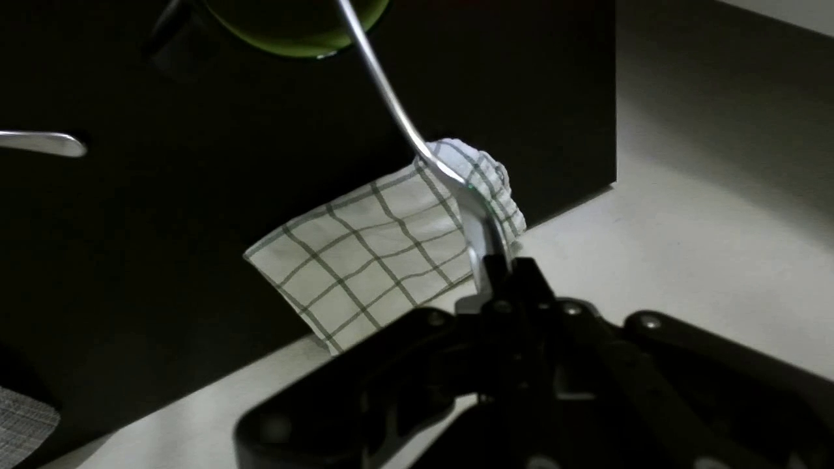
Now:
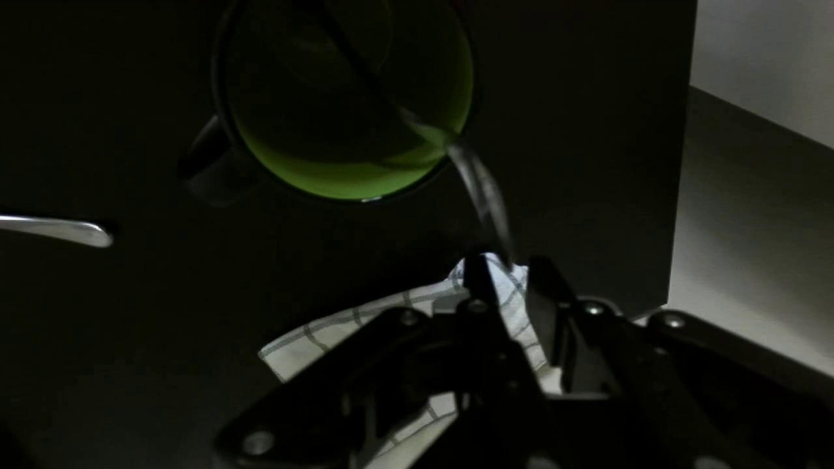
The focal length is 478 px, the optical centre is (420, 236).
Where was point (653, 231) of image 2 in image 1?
[595, 107]
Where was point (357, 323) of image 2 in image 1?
[332, 217]
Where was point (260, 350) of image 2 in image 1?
[245, 253]
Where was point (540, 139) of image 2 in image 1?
[482, 19]
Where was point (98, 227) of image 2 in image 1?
[70, 136]
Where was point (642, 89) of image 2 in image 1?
out of view
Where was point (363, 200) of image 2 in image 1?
[319, 57]
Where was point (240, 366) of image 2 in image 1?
[227, 271]
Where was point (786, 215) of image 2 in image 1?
[720, 90]
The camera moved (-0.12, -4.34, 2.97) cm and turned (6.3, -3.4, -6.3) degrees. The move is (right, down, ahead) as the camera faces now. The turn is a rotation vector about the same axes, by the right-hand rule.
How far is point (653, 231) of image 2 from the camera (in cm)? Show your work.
Match in image 1: (595, 107)
Lens distortion: small
With the camera's turn undone = (595, 107) rotated by (-6.3, 3.4, 6.3) degrees = (634, 181)
Disparity in y = 181 − 231 = -50 px
Pixels from centre = 181 − 236 = -55 px
Depth = (focal length × move down − pixels from centre × move ahead) ÷ disparity = (478 × (-4.34) − (-55) × 2.97) ÷ (-50) = (-2074.52 − (-163.35)) ÷ (-50) = -1911.17 ÷ (-50) = 38.2 cm
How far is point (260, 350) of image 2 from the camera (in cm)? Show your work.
Match in image 1: (245, 253)
Lens distortion: small
With the camera's turn undone = (245, 253) rotated by (-6.3, 3.4, 6.3) degrees = (272, 287)
Disparity in y = 287 − 350 = -63 px
Pixels from centre = 287 − 236 = 51 px
Depth = (focal length × move down − pixels from centre × move ahead) ÷ disparity = (478 × (-4.34) − 51 × 2.97) ÷ (-63) = (-2074.52 − 151.47) ÷ (-63) = -2225.99 ÷ (-63) = 35.3 cm
